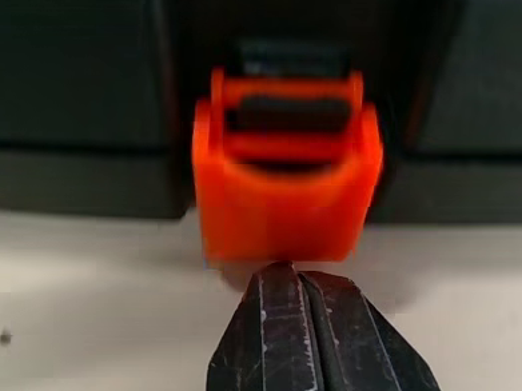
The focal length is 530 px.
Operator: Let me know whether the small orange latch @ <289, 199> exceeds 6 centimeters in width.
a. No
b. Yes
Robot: a.
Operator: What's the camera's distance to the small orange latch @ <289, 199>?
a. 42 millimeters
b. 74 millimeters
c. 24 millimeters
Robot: b.
